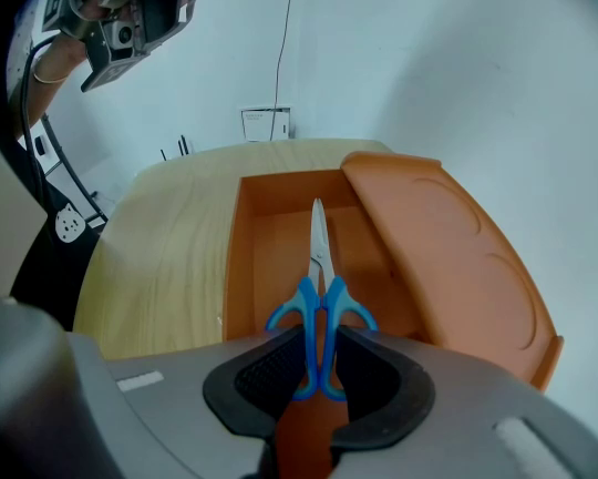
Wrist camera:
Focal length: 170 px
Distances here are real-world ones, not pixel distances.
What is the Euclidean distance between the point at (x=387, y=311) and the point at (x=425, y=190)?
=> 5.0 inches
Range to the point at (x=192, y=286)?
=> 5.9 inches
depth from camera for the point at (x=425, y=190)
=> 5.4 inches
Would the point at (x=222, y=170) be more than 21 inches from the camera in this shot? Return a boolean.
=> False
